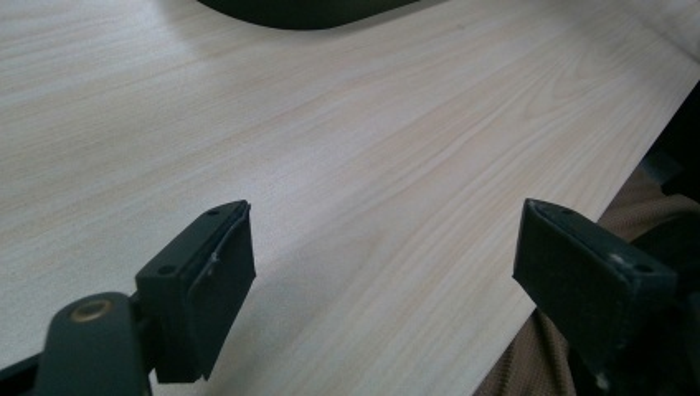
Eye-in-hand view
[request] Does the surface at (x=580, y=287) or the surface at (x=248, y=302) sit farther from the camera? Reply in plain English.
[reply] That would be the surface at (x=248, y=302).
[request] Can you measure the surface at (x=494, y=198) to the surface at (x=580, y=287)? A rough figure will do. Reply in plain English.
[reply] approx 0.12 m
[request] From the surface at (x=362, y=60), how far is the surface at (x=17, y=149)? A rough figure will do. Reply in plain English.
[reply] My estimate is 0.16 m.
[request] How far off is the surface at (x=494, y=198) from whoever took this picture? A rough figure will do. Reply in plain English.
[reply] About 0.19 m.
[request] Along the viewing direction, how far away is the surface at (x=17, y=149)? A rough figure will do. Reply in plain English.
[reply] I'd say 0.13 m.
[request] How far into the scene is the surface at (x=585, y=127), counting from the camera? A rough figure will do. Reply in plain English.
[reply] I'd estimate 0.24 m.
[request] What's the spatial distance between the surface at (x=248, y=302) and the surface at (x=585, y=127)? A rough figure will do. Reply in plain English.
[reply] Just about 0.24 m.
